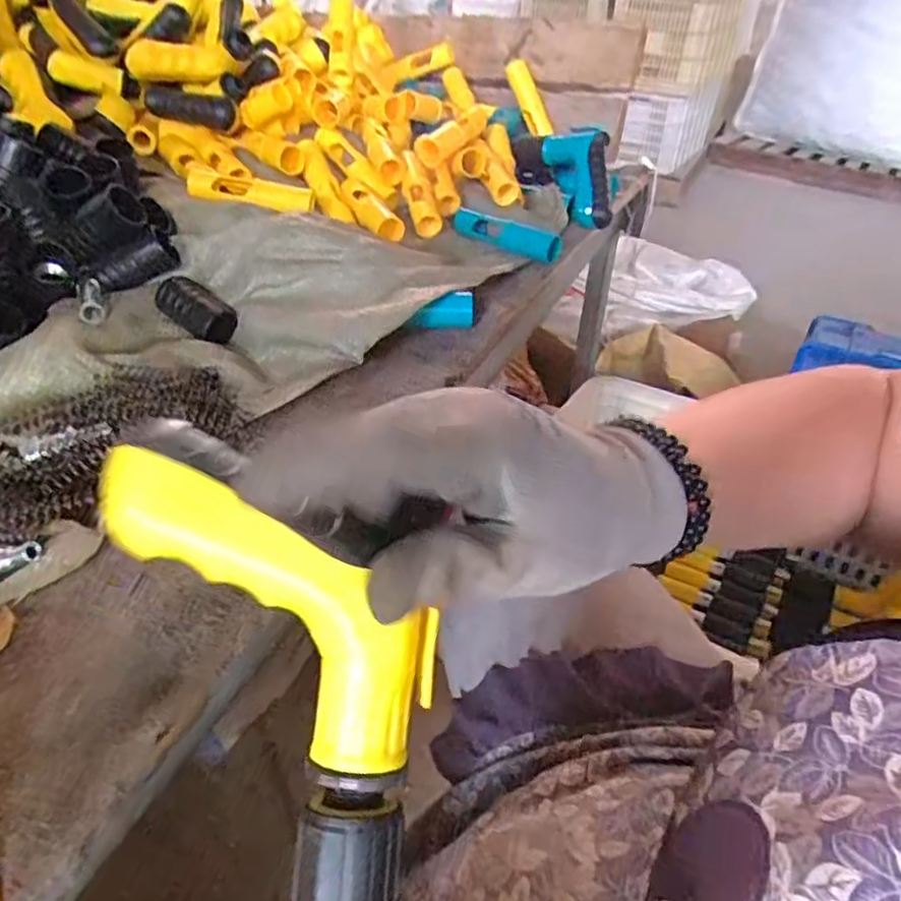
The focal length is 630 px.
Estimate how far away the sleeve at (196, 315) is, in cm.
52.7
